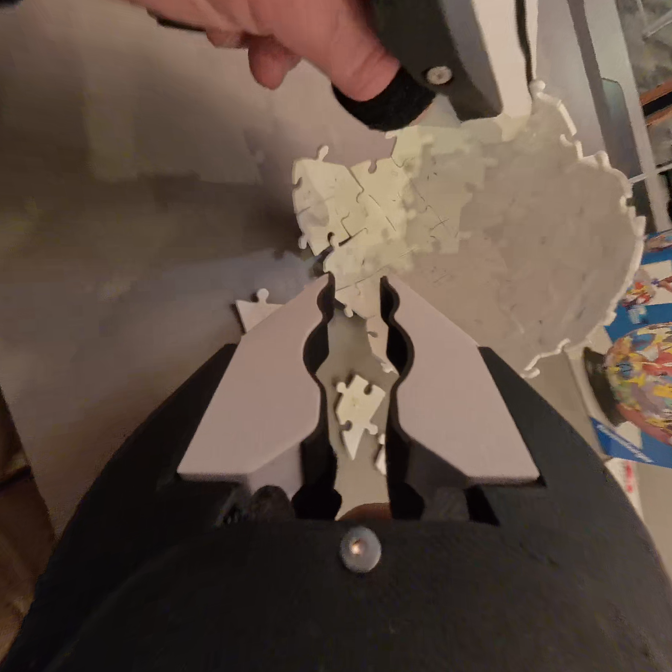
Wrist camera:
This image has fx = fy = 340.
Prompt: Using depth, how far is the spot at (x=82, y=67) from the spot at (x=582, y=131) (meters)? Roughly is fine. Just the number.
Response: 0.47

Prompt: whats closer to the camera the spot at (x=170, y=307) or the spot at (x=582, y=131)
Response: spot at (x=170, y=307)

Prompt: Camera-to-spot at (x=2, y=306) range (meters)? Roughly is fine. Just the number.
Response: 0.13

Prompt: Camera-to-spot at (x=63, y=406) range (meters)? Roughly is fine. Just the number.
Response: 0.13

